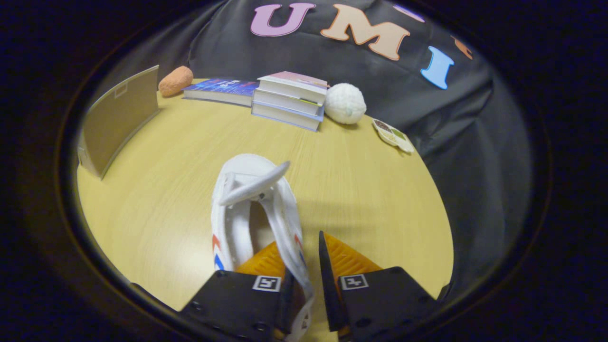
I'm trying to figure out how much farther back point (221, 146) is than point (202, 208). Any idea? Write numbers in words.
eight centimetres
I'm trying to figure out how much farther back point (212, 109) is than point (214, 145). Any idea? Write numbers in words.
seven centimetres
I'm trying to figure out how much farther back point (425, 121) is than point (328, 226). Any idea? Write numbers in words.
thirty-eight centimetres
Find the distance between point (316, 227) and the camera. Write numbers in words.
eighteen centimetres
